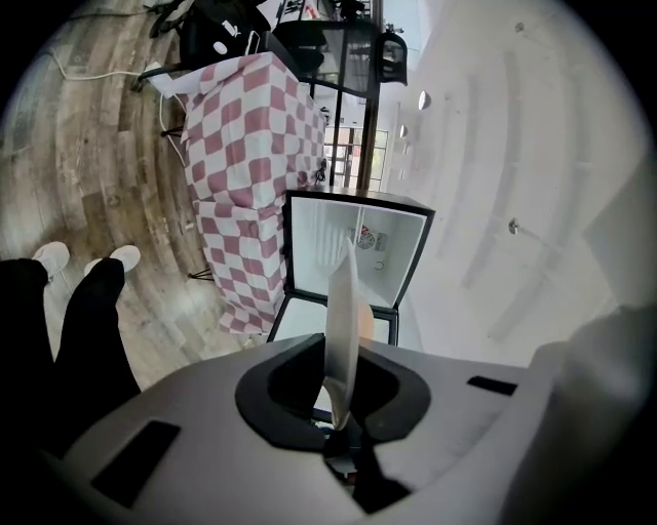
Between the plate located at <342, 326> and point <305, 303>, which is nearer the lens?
The plate located at <342, 326>
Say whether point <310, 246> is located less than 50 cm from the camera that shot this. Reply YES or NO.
NO
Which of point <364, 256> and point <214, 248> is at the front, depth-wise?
Point <214, 248>
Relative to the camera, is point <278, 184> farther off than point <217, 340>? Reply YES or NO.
NO
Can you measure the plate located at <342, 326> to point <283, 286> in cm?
About 58.1 cm
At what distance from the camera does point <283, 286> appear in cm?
About 63.0 cm
